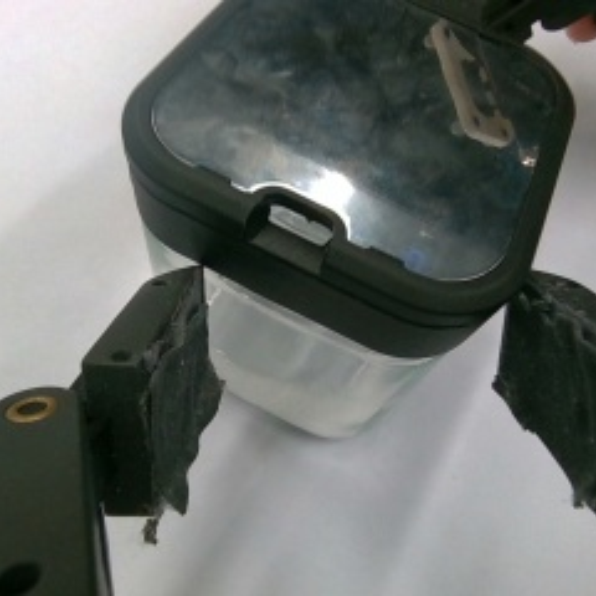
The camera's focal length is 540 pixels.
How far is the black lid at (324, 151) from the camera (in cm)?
10.2
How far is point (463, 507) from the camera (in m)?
0.153
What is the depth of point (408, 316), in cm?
9.1
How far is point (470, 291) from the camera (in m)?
0.090
